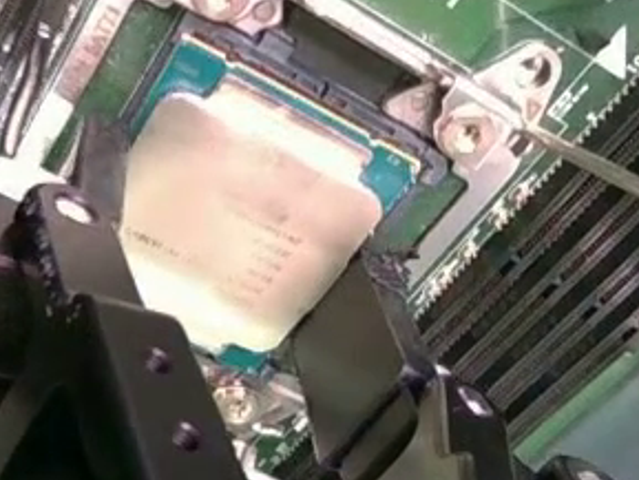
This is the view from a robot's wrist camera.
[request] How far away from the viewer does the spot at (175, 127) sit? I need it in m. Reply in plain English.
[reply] The distance between the lens and the spot at (175, 127) is 0.135 m.
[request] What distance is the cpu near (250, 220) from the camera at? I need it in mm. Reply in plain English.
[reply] The cpu near (250, 220) sits 146 mm from the camera.
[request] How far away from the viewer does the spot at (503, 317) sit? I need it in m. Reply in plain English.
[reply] The distance from the camera to the spot at (503, 317) is 0.175 m.
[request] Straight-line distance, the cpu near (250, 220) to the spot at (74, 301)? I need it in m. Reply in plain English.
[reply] Straight-line distance, the cpu near (250, 220) to the spot at (74, 301): 0.059 m.
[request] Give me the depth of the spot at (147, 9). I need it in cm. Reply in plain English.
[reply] Along the camera's viewing axis, the spot at (147, 9) is 13.3 cm out.
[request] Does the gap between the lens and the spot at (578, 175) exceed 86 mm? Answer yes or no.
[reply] yes
